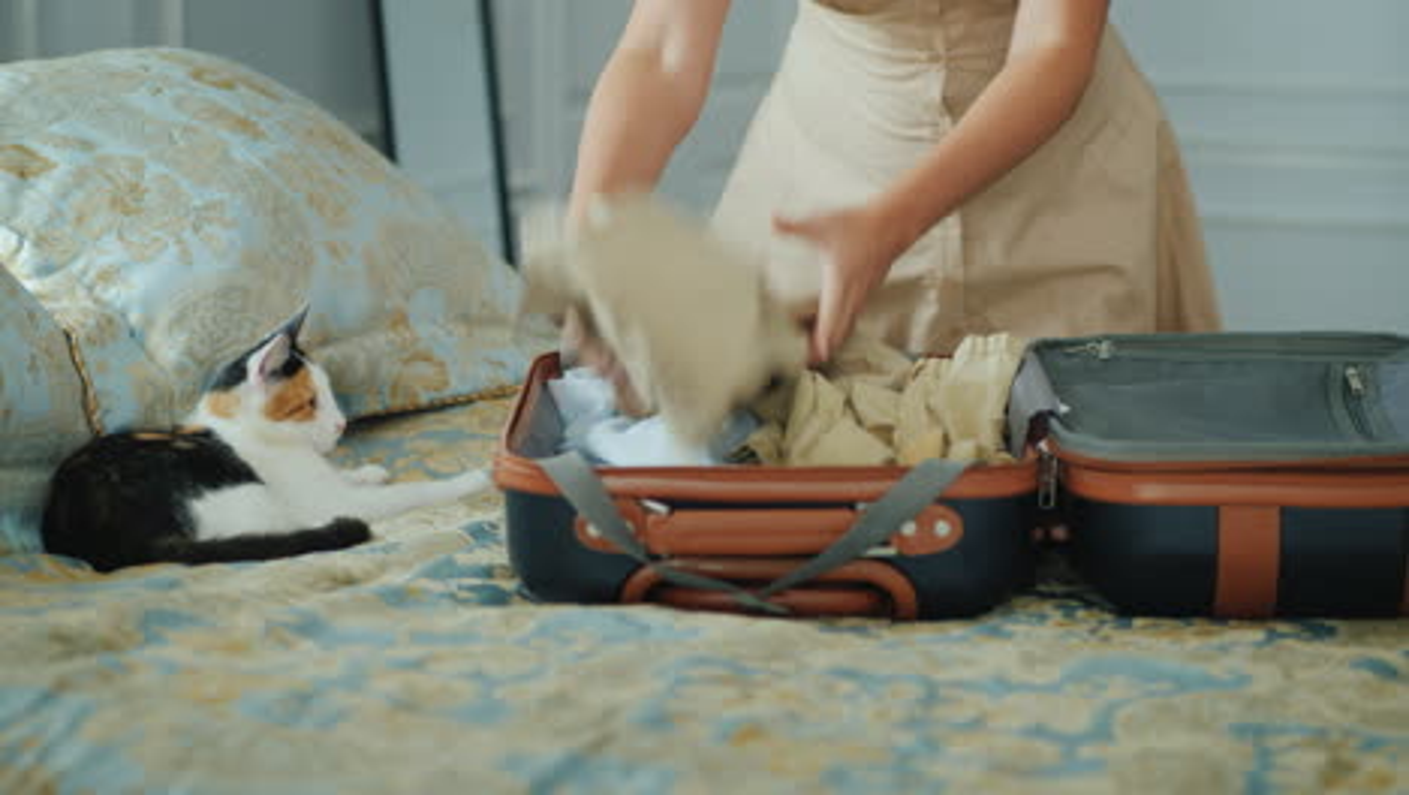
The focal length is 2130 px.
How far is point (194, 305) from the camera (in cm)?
179.7
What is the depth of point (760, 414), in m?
1.533
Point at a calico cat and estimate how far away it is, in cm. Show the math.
Location: (230, 477)
Endpoints: (46, 510), (480, 471)
Size in the image = √((480 − 46)² + (510 − 471)²) = 436 px
Actual size ≈ 34.9 cm
Depth = focal length × actual size / size in the image = 2130 × 34.9 / 436 = 170.5 cm
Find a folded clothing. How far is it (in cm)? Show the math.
Location: (666, 308)
Endpoints: (534, 218), (790, 377)
Size in the image = √((790 − 534)² + (377 − 218)²) = 301 px
Actual size ≈ 20.3 cm
Depth = focal length × actual size / size in the image = 2130 × 20.3 / 301 = 143.7 cm
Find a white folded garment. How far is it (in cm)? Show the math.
Location: (633, 435)
Endpoints: (558, 411), (730, 453)
Size in the image = √((730 − 558)² + (453 − 411)²) = 177 px
Actual size ≈ 12.7 cm
Depth = focal length × actual size / size in the image = 2130 × 12.7 / 177 = 152.8 cm
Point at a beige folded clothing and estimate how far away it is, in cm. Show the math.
Location: (895, 408)
Endpoints: (748, 441), (1010, 386)
Size in the image = √((1010 − 748)² + (441 − 386)²) = 268 px
Actual size ≈ 19.4 cm
Depth = focal length × actual size / size in the image = 2130 × 19.4 / 268 = 154.2 cm
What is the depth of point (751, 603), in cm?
136.8
